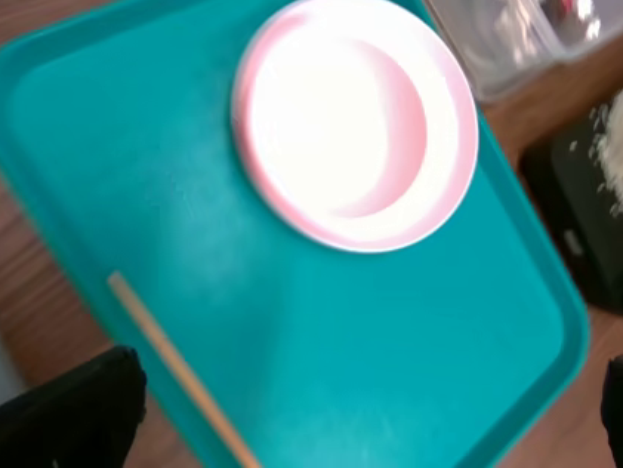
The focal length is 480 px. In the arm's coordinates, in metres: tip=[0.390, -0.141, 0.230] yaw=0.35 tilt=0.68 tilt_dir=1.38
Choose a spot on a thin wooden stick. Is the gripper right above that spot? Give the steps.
Thin wooden stick: pixel (194, 388)
Spot straight below the gripper: (234, 291)
Gap right in the picture ≈ -0.023 m
Gap up in the picture ≈ -0.060 m
Picture right, in the arm's axes = (cos(yaw), sin(yaw)) = (cos(0.35), sin(0.35)) = (0.939, 0.343)
Picture up, in the arm's axes = (-sin(yaw), cos(yaw)) = (-0.343, 0.939)
Move = gap right * picture right + gap up * picture up = -0.023 * (0.939, 0.343) + (-0.060) * (-0.343, 0.939) = (-0.001, -0.064) m
Goal = tip + move = (0.390, -0.141) + (-0.001, -0.064) = (0.389, -0.205) m
Length of the move = sqrt((-0.001)^2 + (-0.064)^2) = 0.064 m
Lined up (within 0.02 m)? 0.064 >= 0.02, so no
